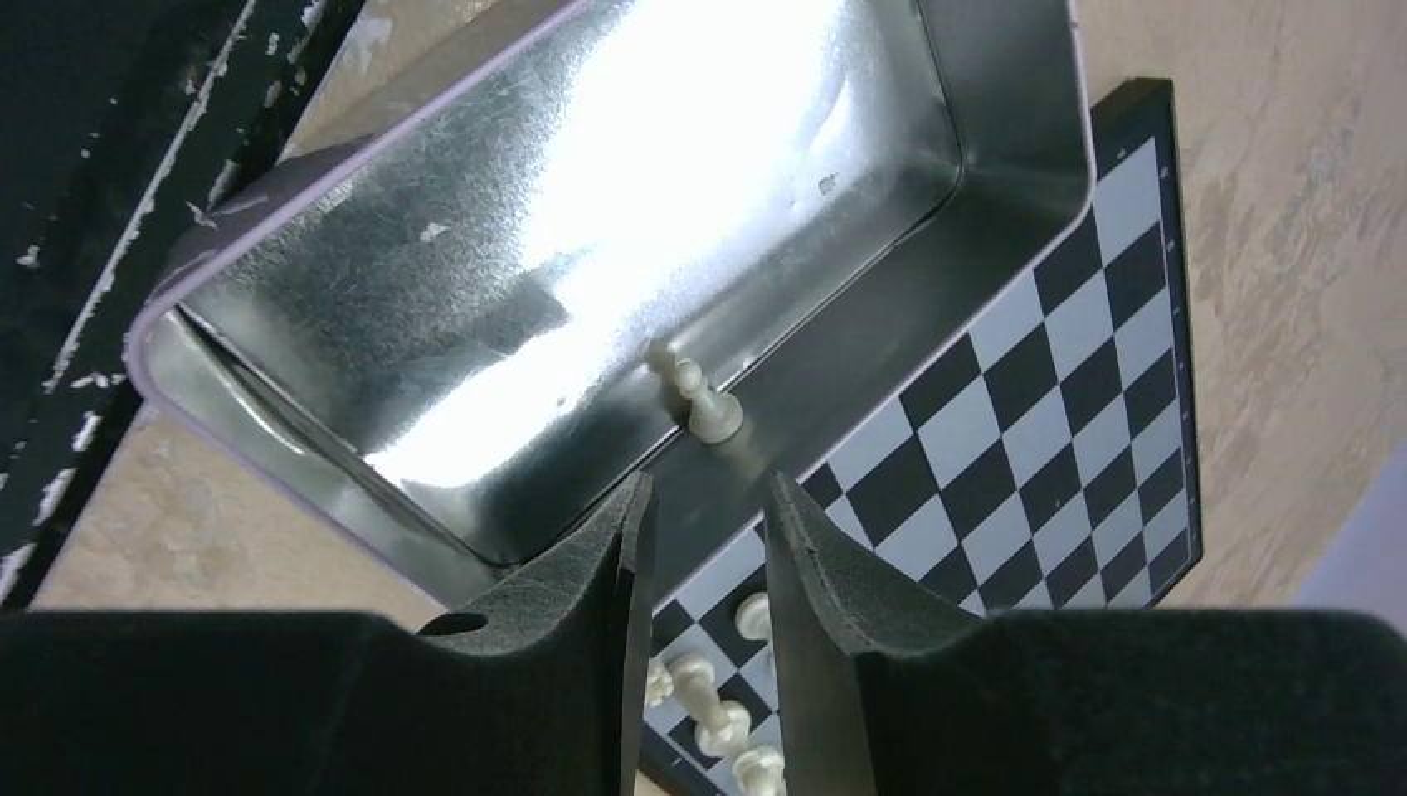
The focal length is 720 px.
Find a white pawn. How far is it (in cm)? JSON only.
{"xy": [715, 410], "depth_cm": 20.0}
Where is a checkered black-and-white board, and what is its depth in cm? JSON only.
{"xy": [1009, 480], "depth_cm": 27.9}
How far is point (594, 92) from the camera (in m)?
0.17
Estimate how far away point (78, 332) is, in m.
0.14
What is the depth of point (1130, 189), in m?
0.25
